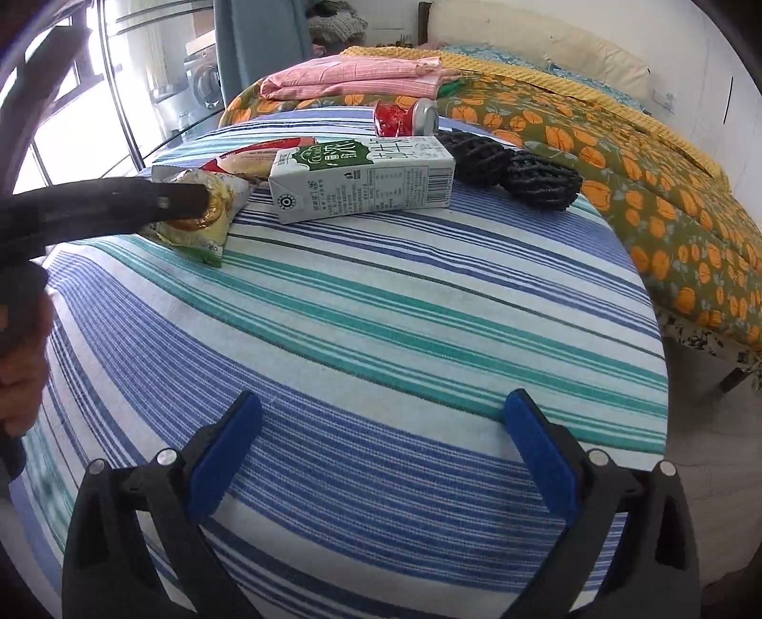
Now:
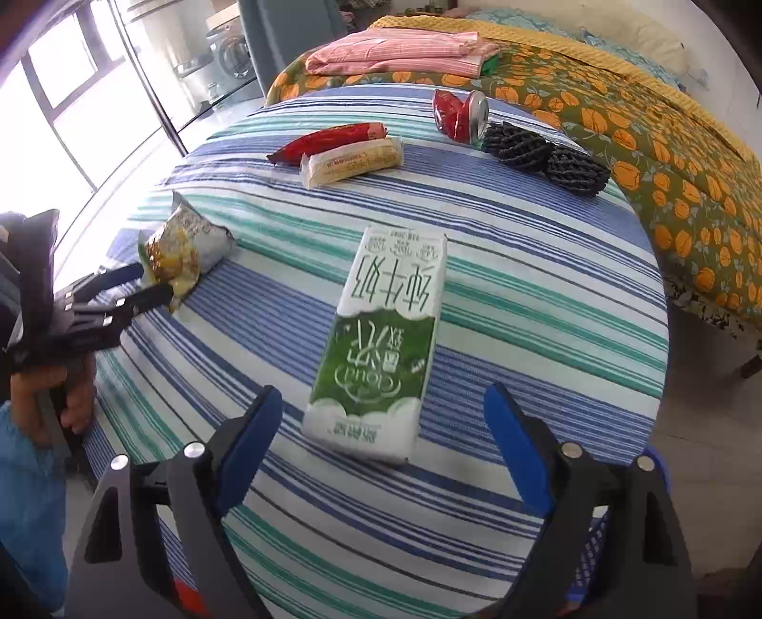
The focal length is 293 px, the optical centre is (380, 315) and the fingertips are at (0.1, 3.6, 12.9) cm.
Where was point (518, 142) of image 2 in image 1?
[470, 148]
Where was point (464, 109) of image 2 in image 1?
[407, 116]
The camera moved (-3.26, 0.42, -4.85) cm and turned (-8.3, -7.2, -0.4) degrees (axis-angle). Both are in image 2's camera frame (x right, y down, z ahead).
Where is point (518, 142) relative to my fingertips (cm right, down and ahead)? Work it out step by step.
Same point in image 1: (470, 148)
Lens distortion: too large to triangulate
Depth by eye ≈ 20.7 cm
Right of the camera ≈ 12.4 cm
Down from the camera ≈ -15.5 cm
From the fingertips = (right, down, depth) - fingertips = (12.4, -15.5, 20.7) - (0.1, 3.6, 12.9) = (12.3, -19.1, 7.8) cm
Between the fingers? no
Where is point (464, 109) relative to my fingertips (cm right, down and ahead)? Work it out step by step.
Same point in image 1: (407, 116)
Lens distortion: too large to triangulate
Depth by eye ≈ 21.9 cm
Right of the camera ≈ 8.0 cm
Down from the camera ≈ -19.6 cm
From the fingertips = (right, down, depth) - fingertips = (8.0, -19.6, 21.9) - (0.1, 3.6, 12.9) = (7.9, -23.2, 9.0) cm
Between the fingers? no
